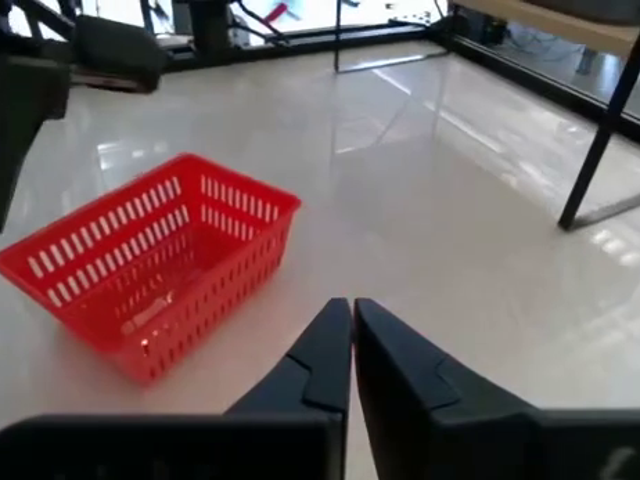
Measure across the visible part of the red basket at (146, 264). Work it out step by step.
True size: about 11.3 cm
Opposite edges: (109, 193), (223, 317)
Apparent size = sqrt((223 - 109)^2 + (317 - 193)^2) = 168 px
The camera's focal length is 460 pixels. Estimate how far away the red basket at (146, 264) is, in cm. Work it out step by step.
Distance from the camera = focal length * true size / apparent size = 460 * 11.3 / 168 = 30.9 cm
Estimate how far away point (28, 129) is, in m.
0.197
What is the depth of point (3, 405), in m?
0.251
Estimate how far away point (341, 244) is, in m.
0.347
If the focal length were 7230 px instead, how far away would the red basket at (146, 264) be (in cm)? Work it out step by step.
Distance from the camera = focal length * true size / apparent size = 7230 * 11.3 / 168 = 486.3 cm
